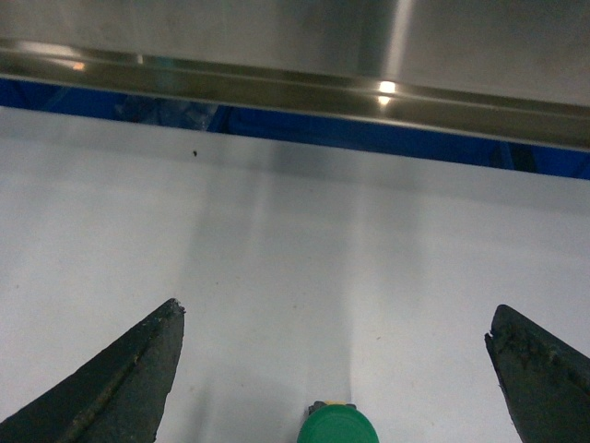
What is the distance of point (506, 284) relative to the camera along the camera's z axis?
0.929ft

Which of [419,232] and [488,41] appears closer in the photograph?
[488,41]

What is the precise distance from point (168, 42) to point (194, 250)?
0.148 m

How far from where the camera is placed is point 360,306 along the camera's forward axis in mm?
272

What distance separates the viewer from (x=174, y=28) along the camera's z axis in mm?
217

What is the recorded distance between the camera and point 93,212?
30.7cm

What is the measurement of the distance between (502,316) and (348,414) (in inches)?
3.96

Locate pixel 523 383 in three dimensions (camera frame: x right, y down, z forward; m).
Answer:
(0.051, 0.036, 0.084)

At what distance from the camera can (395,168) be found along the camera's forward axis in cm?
33.3

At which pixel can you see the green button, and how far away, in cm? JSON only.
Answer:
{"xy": [339, 425], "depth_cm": 16.3}

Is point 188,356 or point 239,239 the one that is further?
point 239,239

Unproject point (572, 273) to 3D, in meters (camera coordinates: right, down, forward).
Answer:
(0.214, 0.037, 0.289)

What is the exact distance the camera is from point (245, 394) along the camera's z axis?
0.242 meters

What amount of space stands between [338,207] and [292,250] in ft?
0.184

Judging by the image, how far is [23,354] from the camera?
0.254m

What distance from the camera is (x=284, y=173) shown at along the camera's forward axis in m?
0.328

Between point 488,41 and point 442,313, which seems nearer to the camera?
point 488,41

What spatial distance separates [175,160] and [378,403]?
0.848ft
